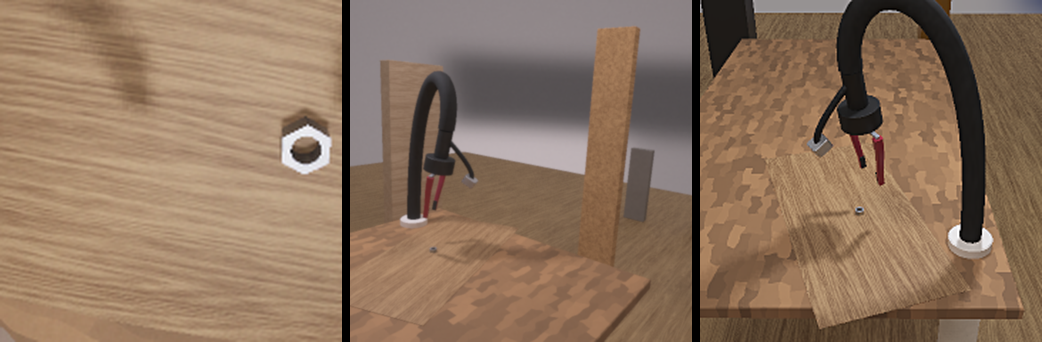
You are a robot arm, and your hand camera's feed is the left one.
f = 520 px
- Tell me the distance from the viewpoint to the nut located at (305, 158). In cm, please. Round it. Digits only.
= 21
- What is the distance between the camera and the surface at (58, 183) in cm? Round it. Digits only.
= 24
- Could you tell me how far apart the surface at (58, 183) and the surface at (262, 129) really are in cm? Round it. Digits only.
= 10
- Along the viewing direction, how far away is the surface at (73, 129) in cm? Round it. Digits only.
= 23
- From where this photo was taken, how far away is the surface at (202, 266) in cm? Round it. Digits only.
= 25
